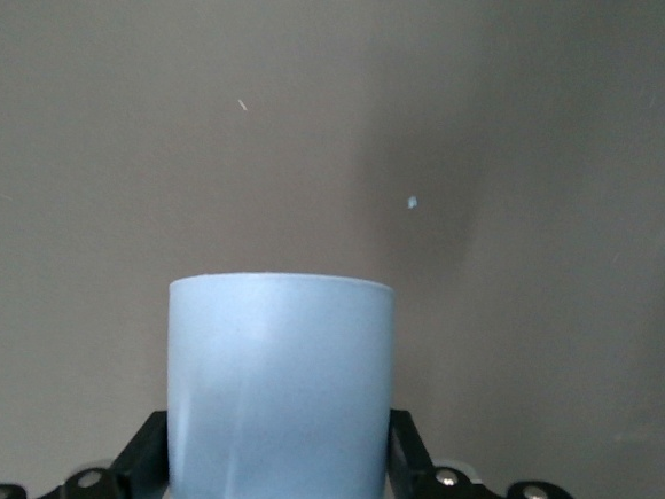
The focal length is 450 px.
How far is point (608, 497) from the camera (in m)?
0.381
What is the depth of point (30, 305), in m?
0.374
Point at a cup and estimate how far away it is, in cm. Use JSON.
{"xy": [281, 356], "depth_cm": 11.1}
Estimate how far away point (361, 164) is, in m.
0.350
